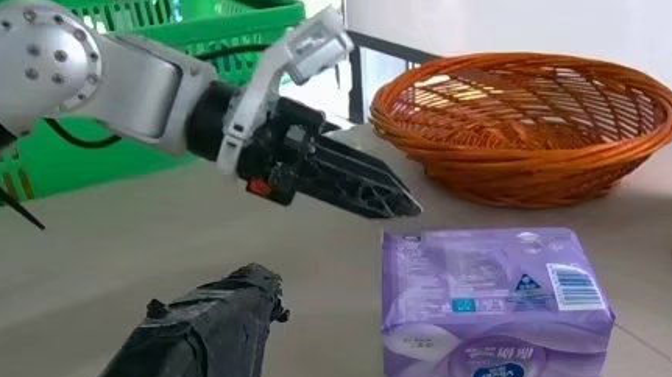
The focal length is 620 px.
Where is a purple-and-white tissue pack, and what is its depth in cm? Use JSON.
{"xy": [499, 315], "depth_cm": 30.8}
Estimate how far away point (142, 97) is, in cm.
35.7
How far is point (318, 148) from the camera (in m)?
0.384
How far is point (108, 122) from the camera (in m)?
0.359
